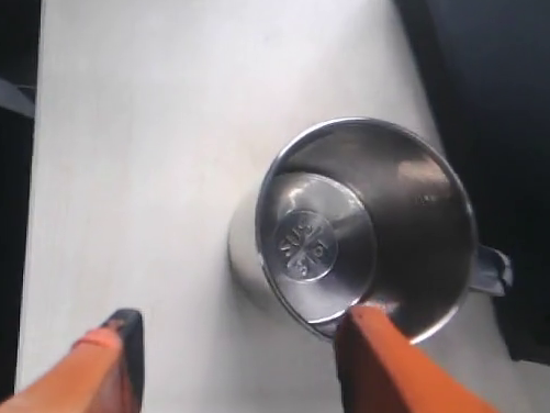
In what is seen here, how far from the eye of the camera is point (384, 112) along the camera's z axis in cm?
28.8

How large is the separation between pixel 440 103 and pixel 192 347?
178mm

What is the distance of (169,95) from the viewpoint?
0.265 metres

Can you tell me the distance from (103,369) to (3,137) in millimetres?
409

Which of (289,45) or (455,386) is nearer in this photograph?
(455,386)

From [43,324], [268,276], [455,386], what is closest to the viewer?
[455,386]

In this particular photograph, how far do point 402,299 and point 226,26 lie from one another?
161 millimetres

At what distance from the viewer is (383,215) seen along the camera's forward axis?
245 mm

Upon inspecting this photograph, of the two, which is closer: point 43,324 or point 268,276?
point 268,276

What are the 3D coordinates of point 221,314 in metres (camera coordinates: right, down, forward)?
(-0.025, 0.050, 0.252)

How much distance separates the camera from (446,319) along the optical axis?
186 mm

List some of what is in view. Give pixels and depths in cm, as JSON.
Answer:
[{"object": "mug", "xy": [362, 227], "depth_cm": 26.0}]

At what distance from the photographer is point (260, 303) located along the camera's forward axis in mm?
247

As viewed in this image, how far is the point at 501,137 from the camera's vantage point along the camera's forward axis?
289 mm

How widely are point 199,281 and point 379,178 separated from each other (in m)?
0.095

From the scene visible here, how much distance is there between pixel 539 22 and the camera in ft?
1.003

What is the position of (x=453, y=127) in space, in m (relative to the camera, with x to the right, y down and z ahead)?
(0.093, -0.041, 0.289)

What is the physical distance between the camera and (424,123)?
29.2 cm
